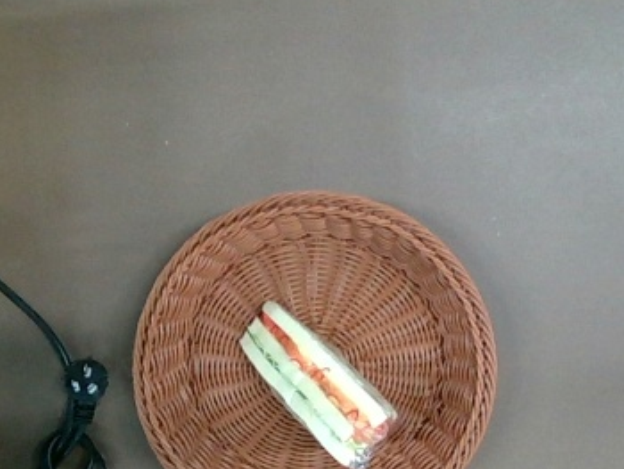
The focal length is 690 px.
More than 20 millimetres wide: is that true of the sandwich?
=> yep
